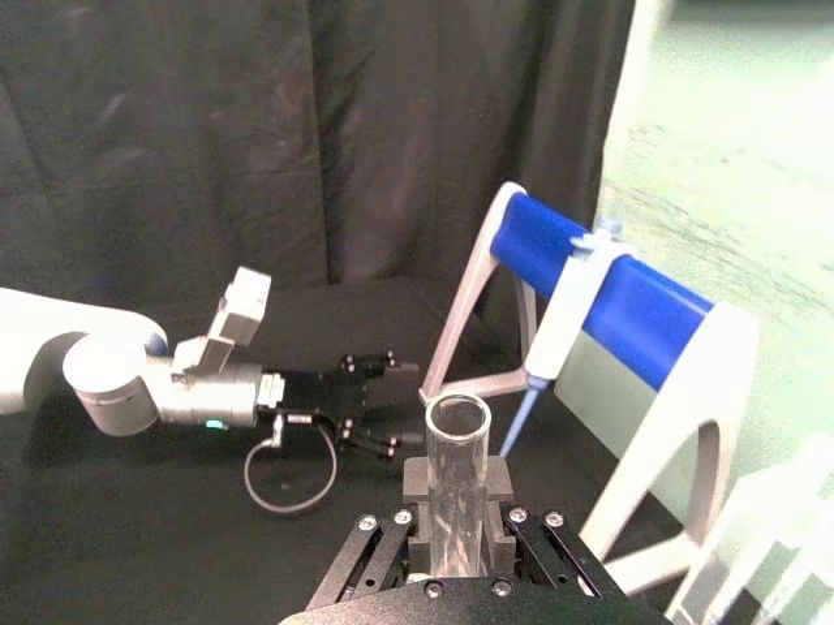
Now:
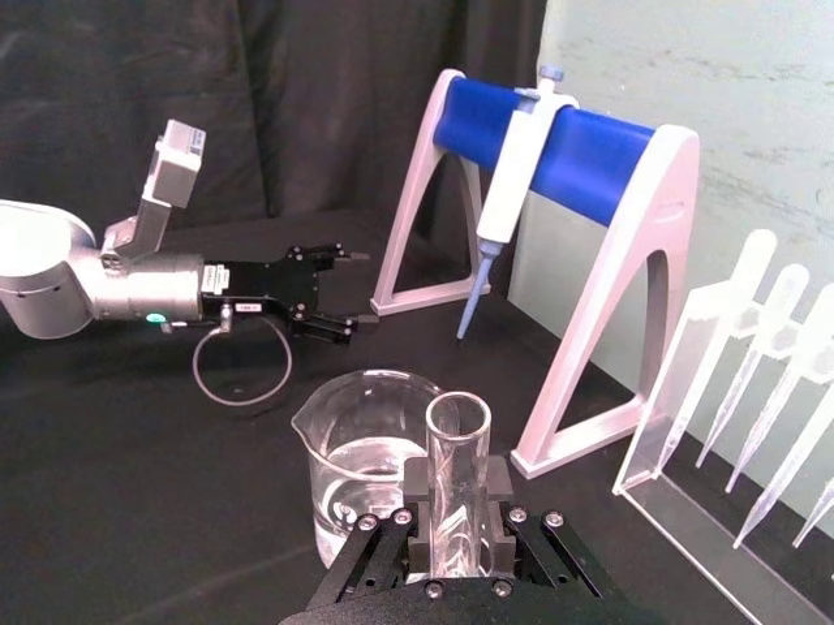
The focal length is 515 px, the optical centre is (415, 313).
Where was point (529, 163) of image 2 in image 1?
[582, 307]
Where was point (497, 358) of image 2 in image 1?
[540, 468]
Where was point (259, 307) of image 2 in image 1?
[310, 419]
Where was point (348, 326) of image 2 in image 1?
[392, 445]
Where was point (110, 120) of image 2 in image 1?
[192, 196]
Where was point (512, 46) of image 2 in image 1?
[580, 128]
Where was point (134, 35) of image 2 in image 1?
[220, 123]
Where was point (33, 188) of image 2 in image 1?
[120, 255]
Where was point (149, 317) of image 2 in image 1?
[208, 423]
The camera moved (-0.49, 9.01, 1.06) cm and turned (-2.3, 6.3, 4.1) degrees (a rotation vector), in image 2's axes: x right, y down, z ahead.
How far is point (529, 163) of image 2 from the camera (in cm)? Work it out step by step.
Match in image 1: (582, 307)
Lens distortion: small
Corrected for the turn = (582, 307) rotated by (2.3, -6.3, -4.1) degrees = (520, 277)
Parallax in y = 277 - 163 = 114 px
Pixels from centre = 277 - 313 = -36 px
Depth = (focal length * move down - pixels from centre * move ahead) / parallax = (515 * 9.01 - (-36) * 1.06) / 114 = (4640.15 - (-38.16)) / 114 = 4678.31 / 114 = 41.0 cm
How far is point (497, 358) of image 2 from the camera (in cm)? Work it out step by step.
Match in image 1: (540, 468)
Lens distortion: small
Corrected for the turn = (540, 468) rotated by (2.3, -6.3, -4.1) degrees = (490, 436)
Parallax in y = 436 - 358 = 78 px
Pixels from centre = 436 - 313 = 123 px
Depth = (focal length * move down - pixels from centre * move ahead) / parallax = (515 * 9.01 - 123 * 1.06) / 78 = (4640.15 - 130.38) / 78 = 4509.77 / 78 = 57.8 cm
